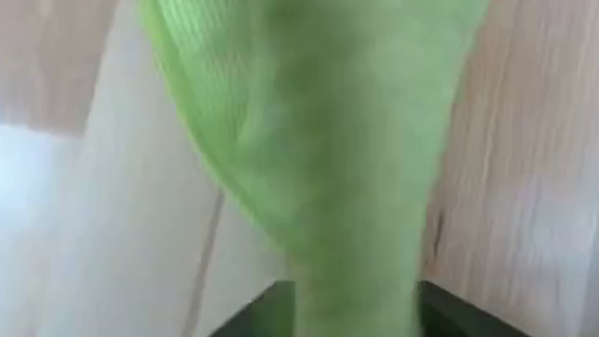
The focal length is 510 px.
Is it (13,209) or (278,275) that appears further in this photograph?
(13,209)

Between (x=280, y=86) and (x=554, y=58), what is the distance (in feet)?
0.213

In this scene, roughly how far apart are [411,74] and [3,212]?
0.115 metres

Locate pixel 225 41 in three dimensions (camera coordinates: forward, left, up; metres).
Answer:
(0.128, 0.018, 0.031)

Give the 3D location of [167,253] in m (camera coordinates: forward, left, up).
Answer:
(0.129, 0.034, -0.022)

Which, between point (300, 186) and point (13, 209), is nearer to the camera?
point (300, 186)

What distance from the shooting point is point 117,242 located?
0.132 meters

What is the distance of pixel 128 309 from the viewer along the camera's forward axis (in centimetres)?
12.8

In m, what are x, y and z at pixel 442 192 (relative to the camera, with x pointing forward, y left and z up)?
(0.119, -0.034, -0.006)

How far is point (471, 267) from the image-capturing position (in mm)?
114

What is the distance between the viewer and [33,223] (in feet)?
0.452

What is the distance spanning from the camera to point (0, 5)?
0.154 meters

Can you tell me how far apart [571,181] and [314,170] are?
0.059m

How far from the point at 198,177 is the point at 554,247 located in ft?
0.285

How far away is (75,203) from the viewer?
5.38 inches

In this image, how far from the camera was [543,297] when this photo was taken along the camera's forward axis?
0.361 ft

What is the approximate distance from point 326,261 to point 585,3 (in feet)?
0.282

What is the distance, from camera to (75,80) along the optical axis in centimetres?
14.4

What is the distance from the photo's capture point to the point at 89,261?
0.435 ft

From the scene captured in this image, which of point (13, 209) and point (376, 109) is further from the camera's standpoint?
point (13, 209)

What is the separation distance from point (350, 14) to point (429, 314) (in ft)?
0.236
